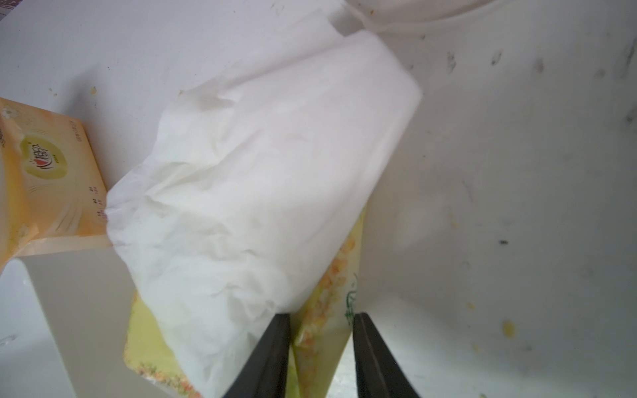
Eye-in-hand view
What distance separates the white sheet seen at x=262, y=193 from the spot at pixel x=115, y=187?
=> Roughly 3.5 inches
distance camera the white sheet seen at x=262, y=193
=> Roughly 3.4 inches
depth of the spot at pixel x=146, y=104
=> Roughly 7.2 inches
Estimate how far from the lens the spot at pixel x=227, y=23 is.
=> Roughly 6.2 inches
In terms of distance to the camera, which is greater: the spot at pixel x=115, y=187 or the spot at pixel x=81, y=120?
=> The spot at pixel x=81, y=120
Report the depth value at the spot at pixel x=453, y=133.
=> Roughly 4.1 inches
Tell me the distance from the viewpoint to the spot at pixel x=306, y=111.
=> Roughly 3.2 inches
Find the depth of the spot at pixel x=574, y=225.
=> Roughly 3.5 inches
